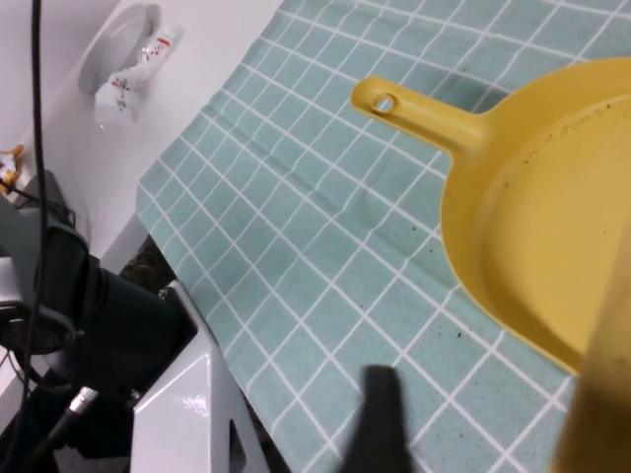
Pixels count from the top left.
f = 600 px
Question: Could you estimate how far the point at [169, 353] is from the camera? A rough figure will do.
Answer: 57 cm

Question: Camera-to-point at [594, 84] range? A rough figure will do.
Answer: 39 cm

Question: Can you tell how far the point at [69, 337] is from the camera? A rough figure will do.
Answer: 47 cm

